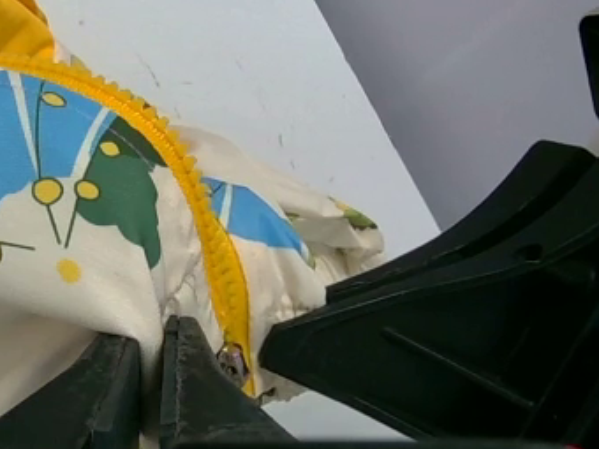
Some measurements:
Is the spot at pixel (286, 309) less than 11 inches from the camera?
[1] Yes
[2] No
1

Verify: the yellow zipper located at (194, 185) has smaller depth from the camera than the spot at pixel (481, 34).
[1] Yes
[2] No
1

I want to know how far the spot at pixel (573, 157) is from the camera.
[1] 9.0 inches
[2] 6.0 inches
1

